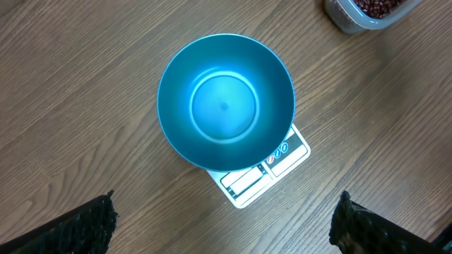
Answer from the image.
The white scale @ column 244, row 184 lies to the gripper's right.
Along where the gripper points, the separation between its tips and the white scale is 21.4 cm.
Looking down the gripper's axis, the fingertips are behind the light blue bowl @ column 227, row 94 by 25.6 cm.
